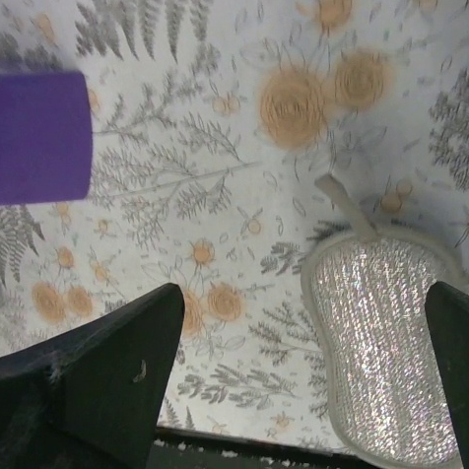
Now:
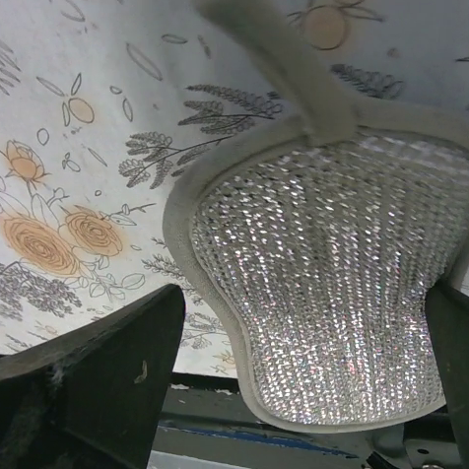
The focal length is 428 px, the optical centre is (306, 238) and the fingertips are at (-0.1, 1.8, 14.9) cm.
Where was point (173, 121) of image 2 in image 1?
[304, 237]
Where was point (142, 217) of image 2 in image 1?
[262, 294]
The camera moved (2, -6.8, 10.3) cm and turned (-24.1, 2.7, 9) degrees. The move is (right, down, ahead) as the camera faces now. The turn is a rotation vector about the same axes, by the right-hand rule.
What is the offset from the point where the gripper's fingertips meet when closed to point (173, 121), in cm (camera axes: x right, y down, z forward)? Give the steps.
Same point in image 1: (304, 237)
Lens distortion: small
Corrected for the turn = (304, 237) rotated by (24.1, -2.7, -9) degrees = (267, 48)
Disparity in x = 267 − 173 = 94 px
Pixels from centre = 267 − 306 = -39 px
Depth = (focal length × move right − pixels from centre × move ahead) / disparity = (428 × 2 − (-39) × 10.3) / 94 = (856 − (-401.7)) / 94 = 1257.7 / 94 = 13.4 cm
Right of the camera = (x − centre x) × depth / focal length = (173 − 306) × 13.4 / 428 = -4.2 cm
Down from the camera = (y − centre y) × depth / focal length = (121 − 238) × 13.4 / 428 = -3.7 cm
Offset = (right, down, depth) − fingertips = (-4.2, -3.7, 13.4) − (-0.1, 1.8, 14.9) = (-4.1, -5.5, -1.5) cm
Between the fingers? no
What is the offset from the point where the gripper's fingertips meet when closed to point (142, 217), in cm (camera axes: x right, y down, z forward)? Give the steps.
Same point in image 1: (262, 294)
Lens distortion: small
Corrected for the turn = (262, 294) rotated by (24.1, -2.7, -9) degrees = (235, 119)
Disparity in y = 119 − 217 = -98 px
Pixels from centre = 119 − 238 = -119 px
Depth = (focal length × move down − pixels from centre × move ahead) / disparity = (428 × (-6.8) − (-119) × 10.3) / (-98) = (-2910.4 − (-1225.7)) / (-98) = -1684.7 / (-98) = 17.2 cm
Right of the camera = (x − centre x) × depth / focal length = (142 − 306) × 17.2 / 428 = -6.6 cm
Down from the camera = (y − centre y) × depth / focal length = (217 − 238) × 17.2 / 428 = -0.8 cm
Offset = (right, down, depth) − fingertips = (-6.6, -0.8, 17.2) − (-0.1, 1.8, 14.9) = (-6.5, -2.6, 2.3) cm
Between the fingers? no
